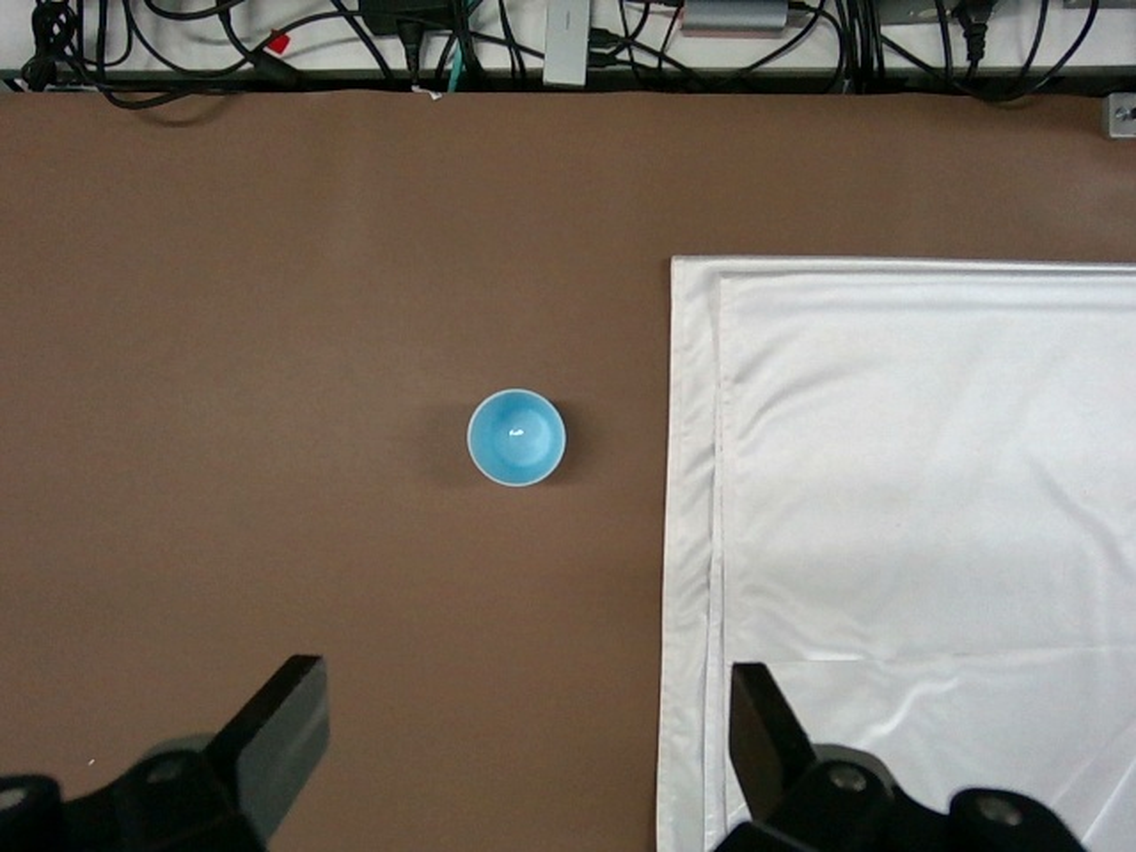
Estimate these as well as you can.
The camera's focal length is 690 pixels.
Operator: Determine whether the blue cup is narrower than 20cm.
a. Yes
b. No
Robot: a. Yes
